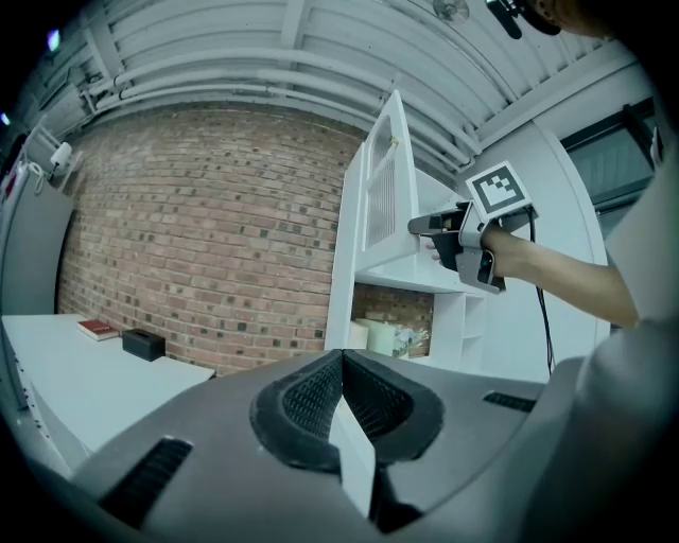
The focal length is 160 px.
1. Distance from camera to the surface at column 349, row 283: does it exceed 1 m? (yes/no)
No.
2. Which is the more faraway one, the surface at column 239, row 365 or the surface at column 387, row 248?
The surface at column 239, row 365.
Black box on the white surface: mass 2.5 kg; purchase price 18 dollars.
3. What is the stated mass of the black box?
2.5 kg
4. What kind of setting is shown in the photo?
It is an indoor room with a brick wall and a white ceiling with exposed pipes.
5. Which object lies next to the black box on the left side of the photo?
A red book
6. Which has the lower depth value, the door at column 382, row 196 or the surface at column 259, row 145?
The door at column 382, row 196.
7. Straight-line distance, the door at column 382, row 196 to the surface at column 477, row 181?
0.31 m.
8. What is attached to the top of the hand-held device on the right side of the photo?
A square black-and-white patterned marker is attached to it.
